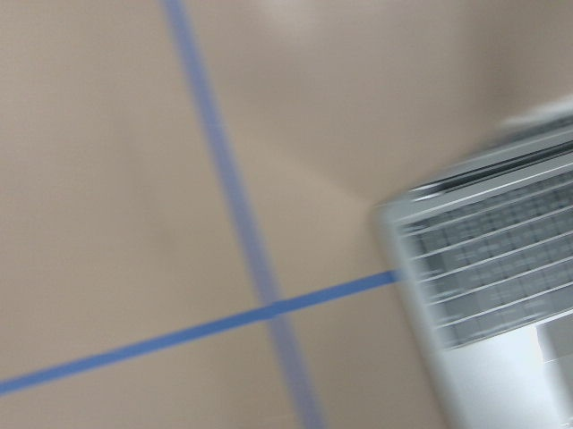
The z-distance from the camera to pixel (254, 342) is 30 centimeters.
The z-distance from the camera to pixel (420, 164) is 30 centimeters.
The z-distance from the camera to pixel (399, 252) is 31 centimeters.
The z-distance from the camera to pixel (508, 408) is 31 centimeters.
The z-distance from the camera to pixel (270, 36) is 30 centimeters.
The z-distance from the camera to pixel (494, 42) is 31 centimeters.
